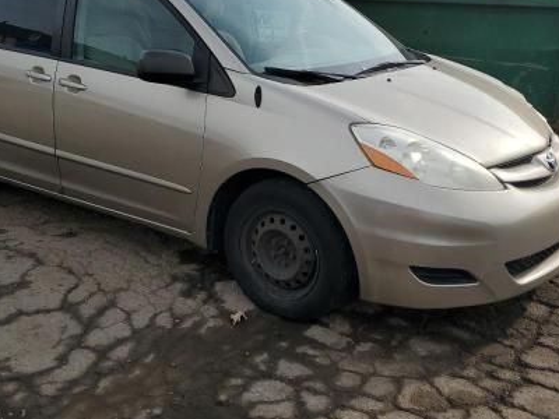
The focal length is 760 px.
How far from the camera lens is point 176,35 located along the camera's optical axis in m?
3.73

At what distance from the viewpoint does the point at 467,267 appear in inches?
126

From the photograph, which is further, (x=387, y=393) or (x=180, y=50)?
(x=180, y=50)

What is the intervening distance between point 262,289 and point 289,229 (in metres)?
0.36

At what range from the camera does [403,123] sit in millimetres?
3339

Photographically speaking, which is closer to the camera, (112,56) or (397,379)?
(397,379)

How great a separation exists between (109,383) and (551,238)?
201cm

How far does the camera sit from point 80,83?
4.00 meters

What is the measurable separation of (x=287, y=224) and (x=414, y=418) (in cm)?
101

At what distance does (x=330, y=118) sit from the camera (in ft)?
10.9

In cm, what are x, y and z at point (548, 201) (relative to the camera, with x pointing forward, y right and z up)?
(343, 119, 4)

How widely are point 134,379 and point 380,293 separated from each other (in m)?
1.09

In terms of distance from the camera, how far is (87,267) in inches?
161

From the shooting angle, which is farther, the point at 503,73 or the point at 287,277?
the point at 503,73

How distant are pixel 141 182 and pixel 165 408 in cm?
135

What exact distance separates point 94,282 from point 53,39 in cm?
139

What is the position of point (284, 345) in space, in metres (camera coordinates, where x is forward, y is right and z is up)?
(3.37, 0.02, -0.60)

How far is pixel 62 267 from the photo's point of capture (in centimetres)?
407

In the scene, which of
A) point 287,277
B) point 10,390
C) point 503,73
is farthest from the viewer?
point 503,73

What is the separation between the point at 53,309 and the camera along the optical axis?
3.62 metres

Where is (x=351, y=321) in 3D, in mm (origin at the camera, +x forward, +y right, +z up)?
(3591, 333, -522)

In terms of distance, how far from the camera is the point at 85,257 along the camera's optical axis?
4206 mm

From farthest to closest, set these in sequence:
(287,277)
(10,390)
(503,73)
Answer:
(503,73) > (287,277) > (10,390)
